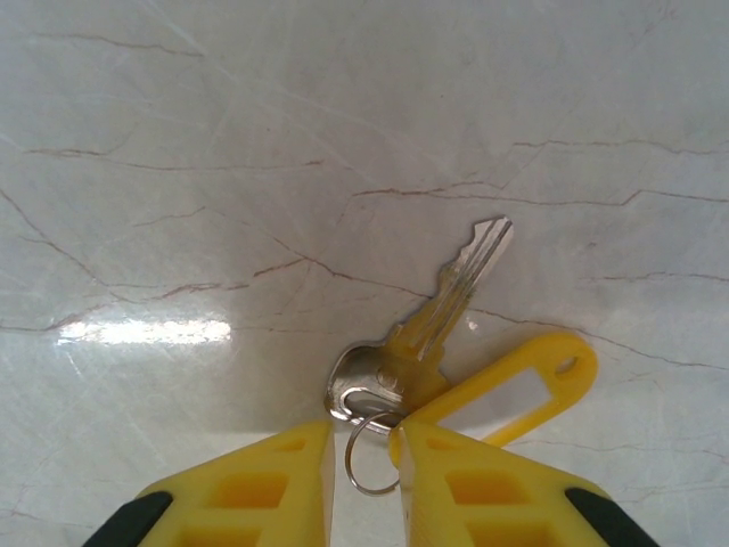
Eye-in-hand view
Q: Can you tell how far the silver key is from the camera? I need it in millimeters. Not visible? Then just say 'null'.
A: 86 millimetres.
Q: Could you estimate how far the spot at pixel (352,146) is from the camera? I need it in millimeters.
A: 74 millimetres.
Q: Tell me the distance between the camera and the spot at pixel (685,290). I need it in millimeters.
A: 90 millimetres.
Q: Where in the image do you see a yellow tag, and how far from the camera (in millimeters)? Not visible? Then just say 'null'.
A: (518,388), 97 millimetres
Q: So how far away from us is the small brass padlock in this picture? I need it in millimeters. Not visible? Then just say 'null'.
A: null
